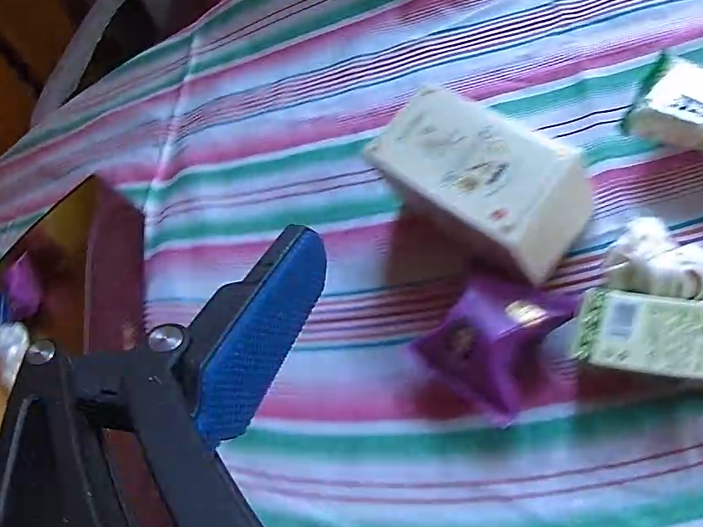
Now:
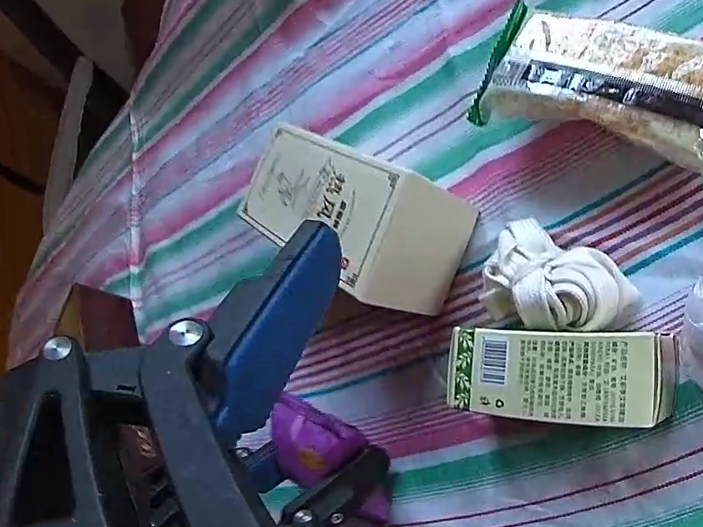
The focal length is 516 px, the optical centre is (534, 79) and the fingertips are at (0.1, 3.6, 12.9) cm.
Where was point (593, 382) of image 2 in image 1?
out of view
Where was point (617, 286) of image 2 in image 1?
out of view
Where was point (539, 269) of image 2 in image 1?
[666, 253]
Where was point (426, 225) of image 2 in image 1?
[569, 203]
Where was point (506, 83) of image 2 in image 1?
[656, 106]
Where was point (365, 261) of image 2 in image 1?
[526, 215]
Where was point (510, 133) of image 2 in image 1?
[634, 150]
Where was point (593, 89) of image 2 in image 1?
out of view
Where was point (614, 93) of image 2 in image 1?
out of view
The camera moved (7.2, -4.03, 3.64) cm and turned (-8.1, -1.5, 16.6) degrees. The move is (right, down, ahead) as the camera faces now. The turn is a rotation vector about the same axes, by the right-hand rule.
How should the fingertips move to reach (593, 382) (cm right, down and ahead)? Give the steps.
Same point in image 1: out of view, so can't triangulate
Estimated depth ≈ 13.3 cm
Right of the camera ≈ 1.7 cm
Down from the camera ≈ 9.0 cm
Offset = (right, down, depth) - fingertips = (1.7, 9.0, 13.3) - (0.1, 3.6, 12.9) = (1.6, 5.4, 0.4) cm
Would the fingertips close on that exact spot? no
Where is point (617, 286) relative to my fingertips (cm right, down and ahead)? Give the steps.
Same point in image 1: out of view, so can't triangulate
Estimated depth ≈ 16.0 cm
Right of the camera ≈ 2.8 cm
Down from the camera ≈ 6.9 cm
Offset = (right, down, depth) - fingertips = (2.8, 6.9, 16.0) - (0.1, 3.6, 12.9) = (2.7, 3.3, 3.1) cm
Would the fingertips close on that exact spot? no
